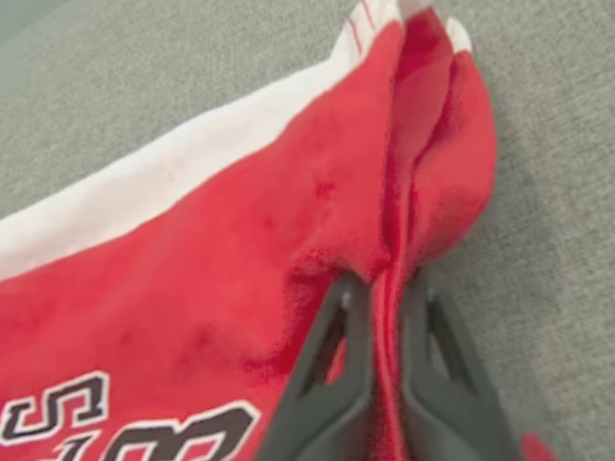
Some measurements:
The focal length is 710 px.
Query: What's nearer the camera in this picture, the point at 538,13 or the point at 565,272?
Result: The point at 565,272
Query: Nearer to camera: the point at 53,102, or the point at 37,189?
Result: The point at 37,189
Query: Estimate the distance from the camera to the point at 33,82. No need to be exact.
Result: ~28 centimeters
Query: In terms of depth, which comes first from the camera: the point at 519,302 or the point at 581,26?
Result: The point at 519,302
